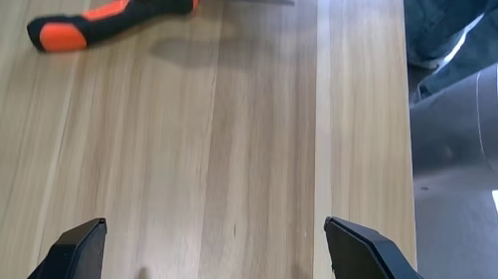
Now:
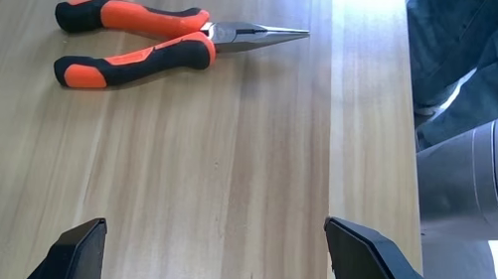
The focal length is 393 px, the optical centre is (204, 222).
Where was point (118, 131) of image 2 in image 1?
[92, 82]
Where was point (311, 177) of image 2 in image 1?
[297, 123]
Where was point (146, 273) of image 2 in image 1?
[125, 228]
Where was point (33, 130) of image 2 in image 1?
[2, 84]
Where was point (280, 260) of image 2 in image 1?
[265, 210]
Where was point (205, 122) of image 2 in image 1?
[183, 69]
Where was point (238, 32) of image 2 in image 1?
out of view
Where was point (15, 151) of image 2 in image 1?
out of view
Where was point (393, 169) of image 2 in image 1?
[384, 111]
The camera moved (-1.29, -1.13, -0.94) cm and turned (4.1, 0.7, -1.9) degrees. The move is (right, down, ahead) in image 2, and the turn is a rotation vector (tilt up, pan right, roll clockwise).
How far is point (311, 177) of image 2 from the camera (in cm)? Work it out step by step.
Same point in image 1: (297, 123)
Lens distortion: small
Corrected for the turn = (297, 123) rotated by (-4.1, -0.7, 1.9) degrees = (293, 156)
Parallax in y = 156 - 177 = -21 px
Pixels from centre = 156 - 222 = -66 px
Depth = (focal length × move down - pixels from centre × move ahead) / parallax = (393 × (-1.13) - (-66) × (-0.94)) / (-21) = (-444.09 - 62.04) / (-21) = -506.13 / (-21) = 24.1 cm
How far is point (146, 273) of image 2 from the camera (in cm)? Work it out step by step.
Same point in image 1: (125, 228)
Lens distortion: small
Corrected for the turn = (125, 228) rotated by (-4.1, -0.7, 1.9) degrees = (119, 254)
Parallax in x = 119 - 146 = -27 px
Pixels from centre = 119 - 204 = -85 px
Depth = (focal length × move right - pixels from centre × move ahead) / parallax = (393 × (-1.29) - (-85) × (-0.94)) / (-27) = (-506.97 - 79.9) / (-27) = -586.87 / (-27) = 21.7 cm
